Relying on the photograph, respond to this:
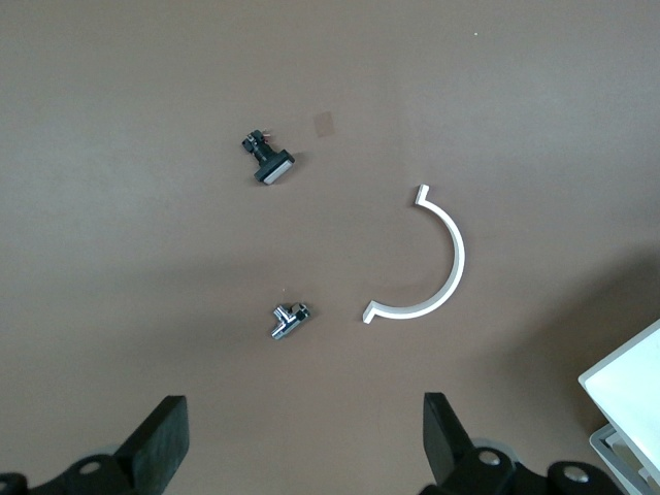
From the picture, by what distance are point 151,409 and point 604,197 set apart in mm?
686

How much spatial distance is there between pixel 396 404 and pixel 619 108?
0.480m

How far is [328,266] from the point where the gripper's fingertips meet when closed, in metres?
0.373

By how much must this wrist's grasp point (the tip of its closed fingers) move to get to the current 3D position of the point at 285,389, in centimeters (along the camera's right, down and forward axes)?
(-5.8, 13.3, 40.1)

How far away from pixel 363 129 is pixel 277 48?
0.475ft

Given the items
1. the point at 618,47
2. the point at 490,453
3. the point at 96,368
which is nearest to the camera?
the point at 490,453

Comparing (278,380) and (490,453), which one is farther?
(278,380)

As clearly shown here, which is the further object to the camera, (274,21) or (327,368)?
(327,368)

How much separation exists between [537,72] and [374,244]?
0.291 m

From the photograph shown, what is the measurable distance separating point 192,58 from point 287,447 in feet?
1.790

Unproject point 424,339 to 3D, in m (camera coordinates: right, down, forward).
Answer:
(0.125, 0.120, 0.547)

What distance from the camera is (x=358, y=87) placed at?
0.497m

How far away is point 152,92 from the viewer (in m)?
0.507

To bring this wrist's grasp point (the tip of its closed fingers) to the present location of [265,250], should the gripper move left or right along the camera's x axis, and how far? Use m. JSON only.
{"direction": "left", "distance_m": 0.080}

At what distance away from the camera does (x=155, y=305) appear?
55.3 centimetres

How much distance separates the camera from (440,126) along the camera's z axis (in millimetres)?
501

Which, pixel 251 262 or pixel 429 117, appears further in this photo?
pixel 251 262

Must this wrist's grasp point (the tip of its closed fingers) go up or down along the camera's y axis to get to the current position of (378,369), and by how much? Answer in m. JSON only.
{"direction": "down", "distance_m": 0.102}

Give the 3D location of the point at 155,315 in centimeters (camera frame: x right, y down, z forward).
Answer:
(-24.8, 8.8, 55.5)

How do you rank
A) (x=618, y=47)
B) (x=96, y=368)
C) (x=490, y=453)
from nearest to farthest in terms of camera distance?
(x=490, y=453) < (x=618, y=47) < (x=96, y=368)

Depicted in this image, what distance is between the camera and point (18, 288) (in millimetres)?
555

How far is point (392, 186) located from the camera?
515mm

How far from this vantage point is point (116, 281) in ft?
1.801

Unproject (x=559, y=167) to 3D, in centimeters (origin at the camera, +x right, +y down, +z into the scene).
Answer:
(28.7, -10.7, 50.4)

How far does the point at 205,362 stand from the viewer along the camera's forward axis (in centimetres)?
56.3

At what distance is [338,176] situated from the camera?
51.6 cm

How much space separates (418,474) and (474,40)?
1.948ft
